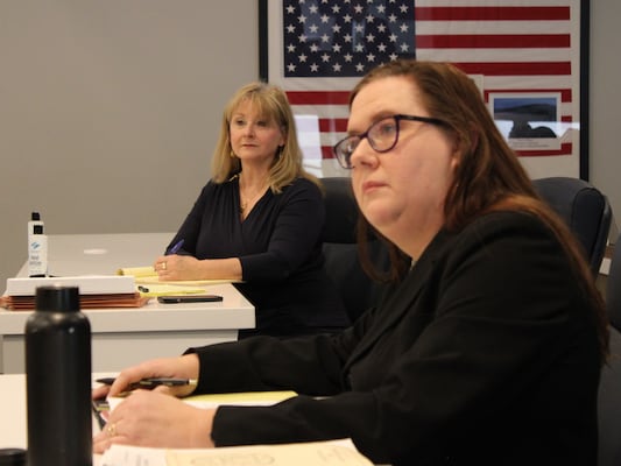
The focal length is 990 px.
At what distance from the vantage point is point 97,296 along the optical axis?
2.54 meters

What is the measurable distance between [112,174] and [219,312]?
2842 millimetres

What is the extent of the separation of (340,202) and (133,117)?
2030mm

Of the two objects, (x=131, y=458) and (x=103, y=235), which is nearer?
(x=131, y=458)

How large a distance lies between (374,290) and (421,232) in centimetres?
184

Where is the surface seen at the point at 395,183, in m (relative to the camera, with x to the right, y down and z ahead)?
(0.13, -0.08, 1.50)

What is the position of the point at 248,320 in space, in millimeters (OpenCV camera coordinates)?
(-159, 226, 2534)

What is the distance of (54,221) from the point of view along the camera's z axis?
17.0 feet

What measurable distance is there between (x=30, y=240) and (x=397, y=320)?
1.73 metres

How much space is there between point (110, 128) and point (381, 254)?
7.93 feet

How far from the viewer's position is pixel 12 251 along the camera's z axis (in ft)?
16.9

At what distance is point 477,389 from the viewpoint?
1248mm

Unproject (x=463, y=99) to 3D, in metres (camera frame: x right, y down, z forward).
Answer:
(0.24, -0.21, 1.52)

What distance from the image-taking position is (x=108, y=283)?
2.53 m

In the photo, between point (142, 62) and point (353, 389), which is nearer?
point (353, 389)

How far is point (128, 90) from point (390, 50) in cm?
145

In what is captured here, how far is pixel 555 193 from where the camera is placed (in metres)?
2.29

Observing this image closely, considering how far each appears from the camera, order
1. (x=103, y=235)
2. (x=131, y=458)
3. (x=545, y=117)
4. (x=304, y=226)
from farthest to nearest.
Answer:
(x=545, y=117) → (x=103, y=235) → (x=304, y=226) → (x=131, y=458)

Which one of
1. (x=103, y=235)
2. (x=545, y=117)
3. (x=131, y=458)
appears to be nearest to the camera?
(x=131, y=458)

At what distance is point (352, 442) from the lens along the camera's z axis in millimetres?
1259

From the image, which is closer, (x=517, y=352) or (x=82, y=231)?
(x=517, y=352)

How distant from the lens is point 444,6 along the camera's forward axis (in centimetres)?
543

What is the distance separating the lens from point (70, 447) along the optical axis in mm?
1012
